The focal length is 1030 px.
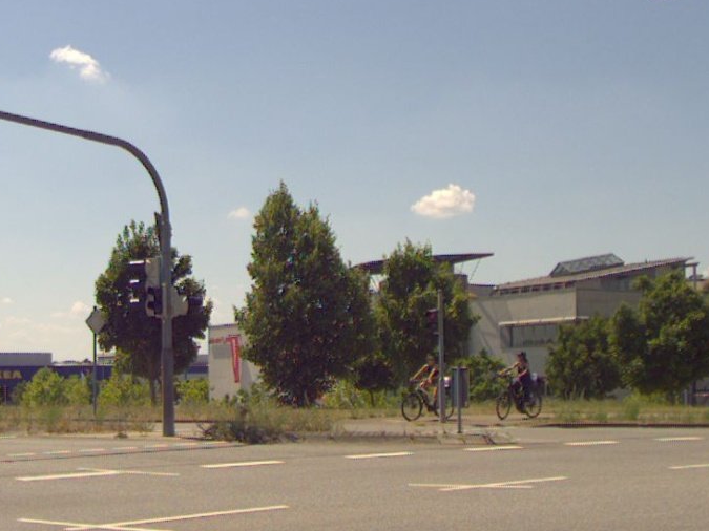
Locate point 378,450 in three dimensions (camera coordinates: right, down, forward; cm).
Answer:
(36, 278, 1642)

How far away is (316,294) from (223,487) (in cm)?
2722

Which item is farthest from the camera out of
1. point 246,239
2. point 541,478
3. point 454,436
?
point 246,239

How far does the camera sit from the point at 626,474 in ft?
46.7

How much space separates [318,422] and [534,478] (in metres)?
7.09

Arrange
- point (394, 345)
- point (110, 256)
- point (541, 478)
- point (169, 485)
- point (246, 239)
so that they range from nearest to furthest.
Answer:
point (169, 485) → point (541, 478) → point (246, 239) → point (110, 256) → point (394, 345)

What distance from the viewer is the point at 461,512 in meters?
10.0

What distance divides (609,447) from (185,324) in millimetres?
30200

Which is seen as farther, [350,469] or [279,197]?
[279,197]

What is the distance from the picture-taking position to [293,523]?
8.93 m

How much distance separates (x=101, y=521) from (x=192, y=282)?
38.2m

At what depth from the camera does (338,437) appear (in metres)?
18.6

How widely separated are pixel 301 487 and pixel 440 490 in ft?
5.25

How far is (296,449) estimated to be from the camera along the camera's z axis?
52.5ft

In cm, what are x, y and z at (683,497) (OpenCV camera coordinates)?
(347, 244, 1195)

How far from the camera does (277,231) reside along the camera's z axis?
40.6 metres

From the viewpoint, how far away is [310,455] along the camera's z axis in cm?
1512

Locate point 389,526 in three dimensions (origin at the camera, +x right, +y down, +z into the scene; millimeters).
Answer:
(295, 2179, 9114)

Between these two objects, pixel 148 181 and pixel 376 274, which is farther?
pixel 376 274

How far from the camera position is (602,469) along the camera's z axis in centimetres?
1474

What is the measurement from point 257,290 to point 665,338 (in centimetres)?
1936

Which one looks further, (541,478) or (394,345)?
(394,345)

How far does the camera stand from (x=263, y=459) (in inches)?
566
